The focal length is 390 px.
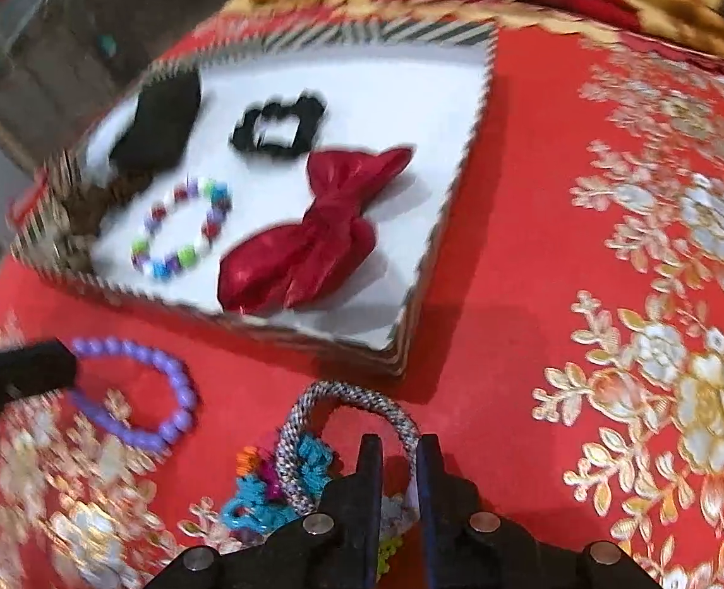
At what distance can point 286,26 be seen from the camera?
354mm

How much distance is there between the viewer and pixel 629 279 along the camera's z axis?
14.6cm

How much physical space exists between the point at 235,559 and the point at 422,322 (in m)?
0.116

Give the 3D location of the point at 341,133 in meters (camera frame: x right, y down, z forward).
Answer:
(-0.013, -0.098, 0.222)

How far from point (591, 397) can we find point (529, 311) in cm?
4.4

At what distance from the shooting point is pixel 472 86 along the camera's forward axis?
22.2 cm

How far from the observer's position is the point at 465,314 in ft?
0.510

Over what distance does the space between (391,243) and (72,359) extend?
163 millimetres

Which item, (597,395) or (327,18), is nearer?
(597,395)

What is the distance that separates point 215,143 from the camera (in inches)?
9.92

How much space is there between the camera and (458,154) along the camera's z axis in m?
0.193

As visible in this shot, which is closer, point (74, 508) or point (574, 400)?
point (574, 400)

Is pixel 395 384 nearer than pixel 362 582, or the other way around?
pixel 362 582

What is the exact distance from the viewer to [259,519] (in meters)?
0.121

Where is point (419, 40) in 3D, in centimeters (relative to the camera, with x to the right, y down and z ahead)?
(3.5, -18.0, 23.0)

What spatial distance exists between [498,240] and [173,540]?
202 mm

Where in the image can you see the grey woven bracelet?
(350,398)

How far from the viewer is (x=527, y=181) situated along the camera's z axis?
0.597 feet
